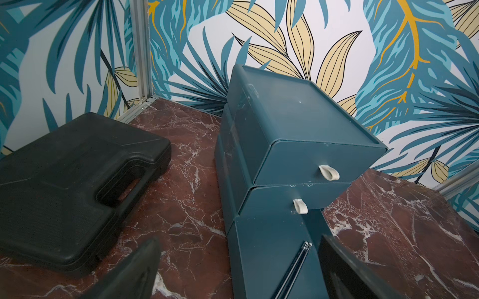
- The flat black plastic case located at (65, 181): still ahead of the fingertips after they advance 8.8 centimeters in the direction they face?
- yes
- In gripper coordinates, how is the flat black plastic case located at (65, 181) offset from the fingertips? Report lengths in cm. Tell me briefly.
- Shift 25.0 centimeters left, 6.0 centimeters down and 13.3 centimeters forward.
